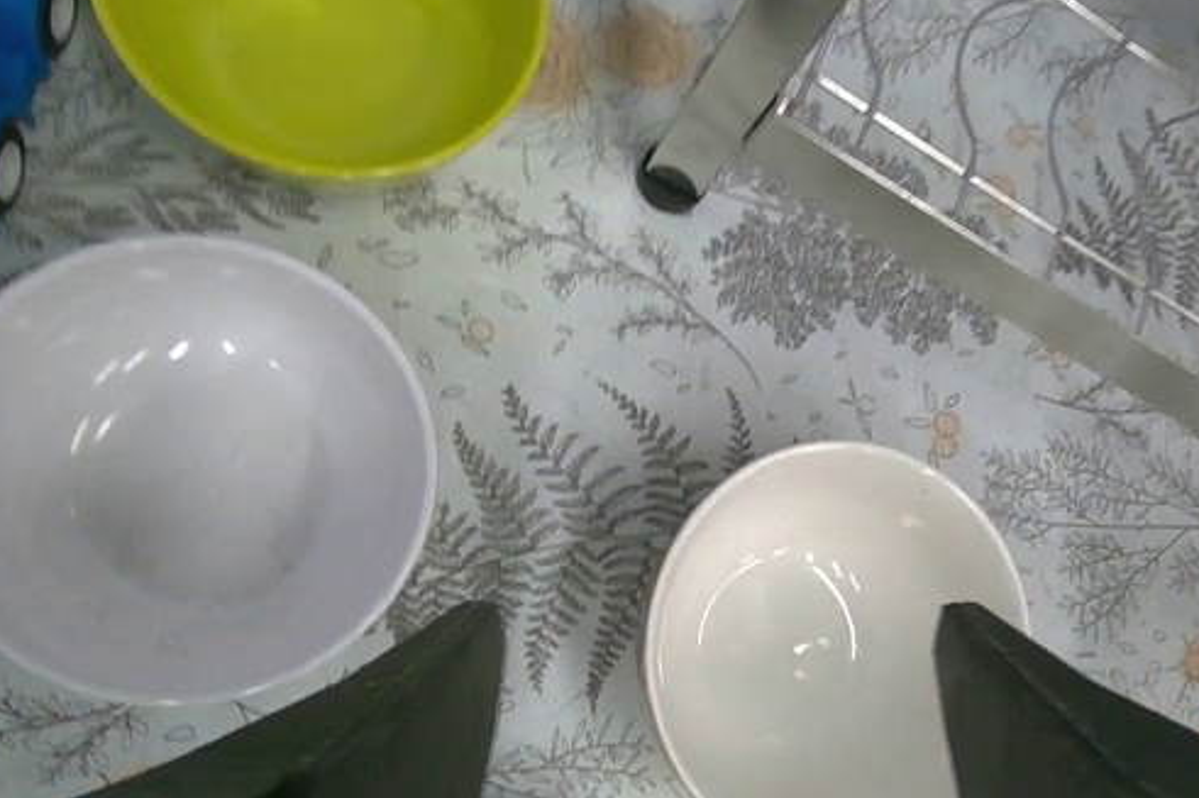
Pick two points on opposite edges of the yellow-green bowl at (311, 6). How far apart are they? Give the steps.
Actual size ~ 10.8 cm
Edge pixels: (103, 31), (548, 31)
Apparent size = 548 - 103 = 445 px
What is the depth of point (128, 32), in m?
0.258
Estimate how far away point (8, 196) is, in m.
0.277
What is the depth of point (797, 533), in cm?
33.4
